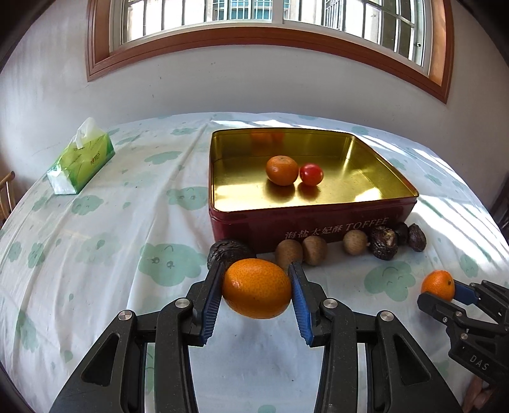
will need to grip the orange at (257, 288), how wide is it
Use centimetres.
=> Probably around 3.8 cm.
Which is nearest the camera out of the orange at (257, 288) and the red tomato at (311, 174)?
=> The orange is closer to the camera.
